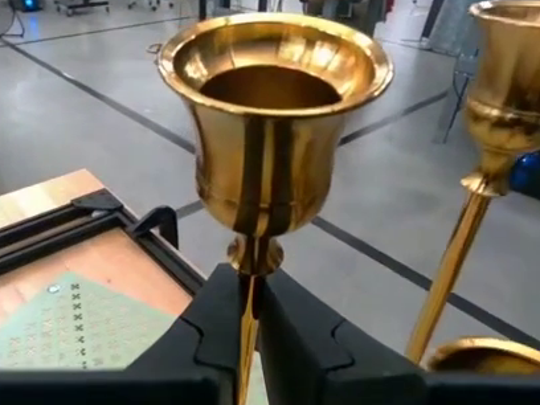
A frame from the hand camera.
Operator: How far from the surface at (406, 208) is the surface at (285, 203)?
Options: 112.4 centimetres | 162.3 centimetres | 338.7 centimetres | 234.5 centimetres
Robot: 234.5 centimetres
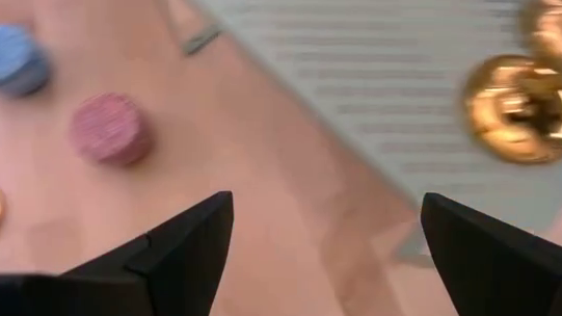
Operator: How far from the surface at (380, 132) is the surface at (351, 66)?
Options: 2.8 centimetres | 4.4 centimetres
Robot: 4.4 centimetres
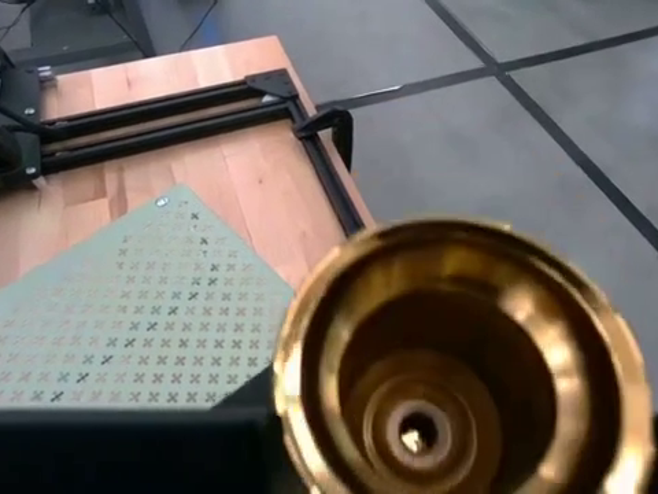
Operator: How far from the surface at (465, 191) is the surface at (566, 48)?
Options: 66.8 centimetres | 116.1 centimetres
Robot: 116.1 centimetres
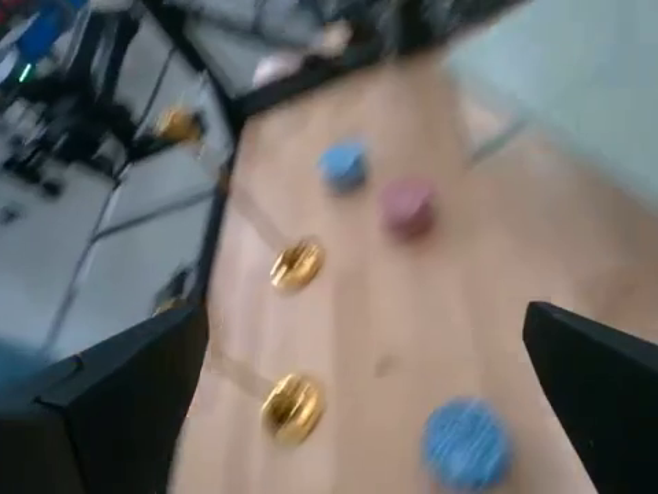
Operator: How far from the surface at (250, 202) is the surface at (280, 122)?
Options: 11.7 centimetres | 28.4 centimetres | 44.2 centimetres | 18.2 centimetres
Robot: 18.2 centimetres
